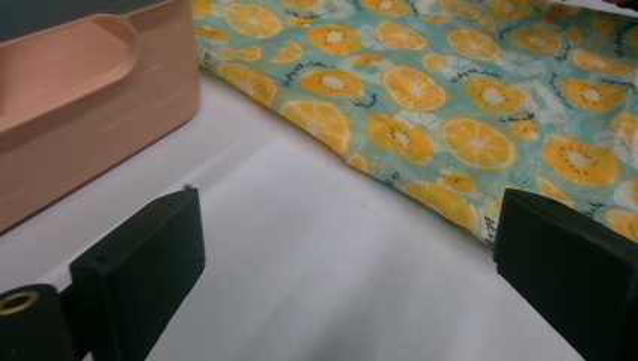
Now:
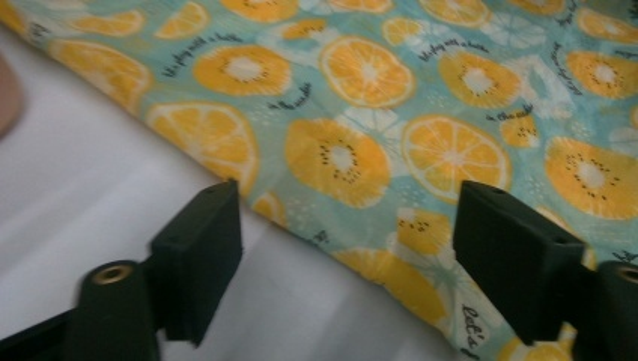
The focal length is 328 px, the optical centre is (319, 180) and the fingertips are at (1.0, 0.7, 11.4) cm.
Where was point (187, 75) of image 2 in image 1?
[297, 85]
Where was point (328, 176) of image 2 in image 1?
[396, 144]
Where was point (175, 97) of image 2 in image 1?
[296, 96]
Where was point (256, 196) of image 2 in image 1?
[351, 155]
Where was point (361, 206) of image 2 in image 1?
[417, 164]
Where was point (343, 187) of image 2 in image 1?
[405, 152]
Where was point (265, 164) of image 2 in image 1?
[356, 136]
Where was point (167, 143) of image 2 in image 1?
[291, 124]
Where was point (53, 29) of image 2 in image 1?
[214, 56]
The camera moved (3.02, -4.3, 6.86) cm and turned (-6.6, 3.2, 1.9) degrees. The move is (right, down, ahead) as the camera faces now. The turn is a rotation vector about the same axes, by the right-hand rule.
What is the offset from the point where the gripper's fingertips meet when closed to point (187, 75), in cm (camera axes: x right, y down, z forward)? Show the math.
Same point in image 1: (297, 85)
Lens distortion: small
With the camera's turn undone = (297, 85) rotated by (6.6, -3.2, -1.9) degrees = (273, 43)
Disparity in x = 273 − 187 = 86 px
Pixels from centre = 273 − 319 = -46 px
Depth = (focal length × move right − pixels from centre × move ahead) ÷ disparity = (328 × 3.02 − (-46) × 6.86) ÷ 86 = (990.56 − (-315.56)) ÷ 86 = 1306.12 ÷ 86 = 15.2 cm
Right of the camera = (x − centre x) × depth ÷ focal length = (187 − 319) × 15.2 ÷ 328 = -6.1 cm
Down from the camera = (y − centre y) × depth ÷ focal length = (75 − 180) × 15.2 ÷ 328 = -4.9 cm
Offset = (right, down, depth) − fingertips = (-6.1, -4.9, 15.2) − (1.0, 0.7, 11.4) = (-7.1, -5.6, 3.8) cm
Would closing now pinch that exact spot? no
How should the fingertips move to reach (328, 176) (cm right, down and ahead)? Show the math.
Same point in image 1: (396, 144)
Lens distortion: small
With the camera's turn undone = (396, 144) rotated by (6.6, -3.2, -1.9) degrees = (376, 103)
Disparity in y = 103 − 176 = -73 px
Pixels from centre = 103 − 180 = -77 px
Depth = (focal length × move down − pixels from centre × move ahead) ÷ disparity = (328 × (-4.3) − (-77) × 6.86) ÷ (-73) = (-1410.4 − (-528.22)) ÷ (-73) = -882.18 ÷ (-73) = 12.1 cm
Right of the camera = (x − centre x) × depth ÷ focal length = (328 − 319) × 12.1 ÷ 328 = 0.3 cm
Down from the camera = (y − centre y) × depth ÷ focal length = (176 − 180) × 12.1 ÷ 328 = -0.1 cm
Offset = (right, down, depth) − fingertips = (0.3, -0.1, 12.1) − (1.0, 0.7, 11.4) = (-0.7, -0.8, 0.7) cm
Would closing now pinch that exact spot? maybe
